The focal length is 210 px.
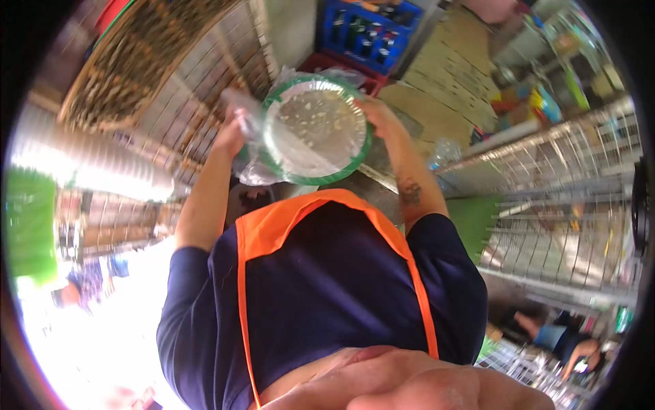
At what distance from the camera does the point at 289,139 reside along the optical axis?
42.4 cm

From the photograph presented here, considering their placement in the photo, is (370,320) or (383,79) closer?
(370,320)

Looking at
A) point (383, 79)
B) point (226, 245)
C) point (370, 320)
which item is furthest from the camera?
point (383, 79)

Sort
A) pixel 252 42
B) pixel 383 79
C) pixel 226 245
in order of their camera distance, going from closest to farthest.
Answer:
pixel 226 245
pixel 252 42
pixel 383 79

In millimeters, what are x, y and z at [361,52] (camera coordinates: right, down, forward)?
(156, -752, 789)

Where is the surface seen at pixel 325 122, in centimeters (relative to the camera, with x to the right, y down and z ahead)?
(-0.7, -19.6, 44.0)

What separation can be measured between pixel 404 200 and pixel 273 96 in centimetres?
36.4

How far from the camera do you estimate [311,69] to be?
0.92 meters

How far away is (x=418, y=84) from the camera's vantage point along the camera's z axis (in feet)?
4.11

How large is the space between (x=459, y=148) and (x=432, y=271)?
1176mm

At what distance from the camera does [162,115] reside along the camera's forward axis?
33.1 centimetres

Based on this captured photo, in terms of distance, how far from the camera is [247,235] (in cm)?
27.6

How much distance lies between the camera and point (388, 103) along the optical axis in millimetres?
1251

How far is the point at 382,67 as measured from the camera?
2.764 ft

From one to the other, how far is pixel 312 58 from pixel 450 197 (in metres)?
0.98

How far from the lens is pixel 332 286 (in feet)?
0.69

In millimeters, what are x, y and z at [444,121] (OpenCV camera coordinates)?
(839, -639, 1256)

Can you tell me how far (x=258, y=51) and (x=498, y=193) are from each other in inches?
38.63

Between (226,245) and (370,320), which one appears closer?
(370,320)

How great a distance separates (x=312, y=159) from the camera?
43.1 cm

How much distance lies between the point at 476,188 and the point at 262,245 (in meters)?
0.89

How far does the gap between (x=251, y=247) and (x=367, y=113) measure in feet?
1.15

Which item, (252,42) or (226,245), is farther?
(252,42)
